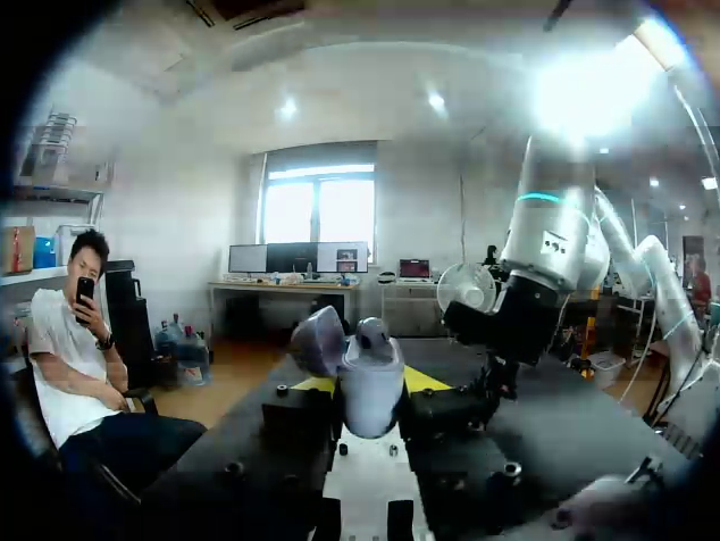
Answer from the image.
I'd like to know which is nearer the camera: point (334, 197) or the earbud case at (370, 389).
The earbud case at (370, 389).

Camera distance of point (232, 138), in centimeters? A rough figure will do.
236 centimeters.

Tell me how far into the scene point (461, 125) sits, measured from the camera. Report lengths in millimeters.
2220 millimeters.

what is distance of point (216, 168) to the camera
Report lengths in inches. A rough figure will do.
94 inches.

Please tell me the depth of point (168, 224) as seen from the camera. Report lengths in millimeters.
1786 millimeters.

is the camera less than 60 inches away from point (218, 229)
No.

